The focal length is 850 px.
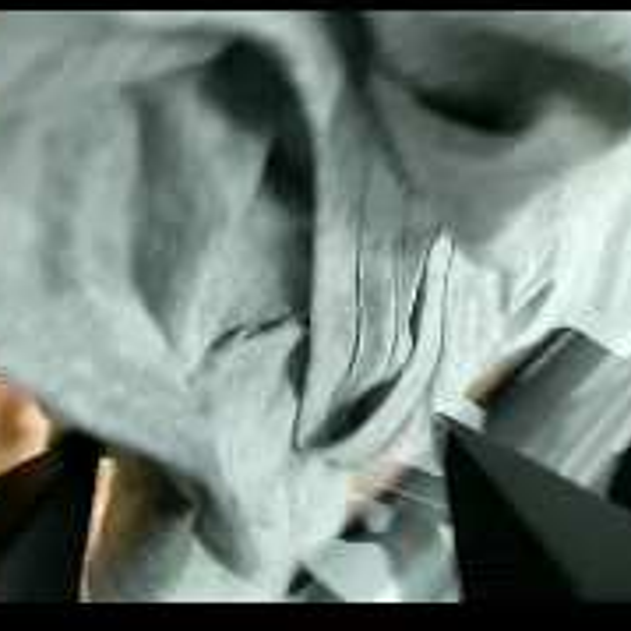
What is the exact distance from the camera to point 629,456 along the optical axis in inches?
25.06

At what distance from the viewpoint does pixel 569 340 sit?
491 mm

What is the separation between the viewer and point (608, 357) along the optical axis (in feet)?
1.700

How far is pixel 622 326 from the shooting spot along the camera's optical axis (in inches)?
20.55

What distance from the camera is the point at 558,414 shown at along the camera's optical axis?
0.491 m

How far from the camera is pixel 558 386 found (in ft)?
1.602

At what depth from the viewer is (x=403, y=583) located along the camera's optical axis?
416 mm

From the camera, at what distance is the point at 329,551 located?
1.162 ft

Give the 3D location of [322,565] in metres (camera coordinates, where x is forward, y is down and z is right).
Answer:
(0.355, 0.105, 0.003)

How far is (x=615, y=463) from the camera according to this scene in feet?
2.052
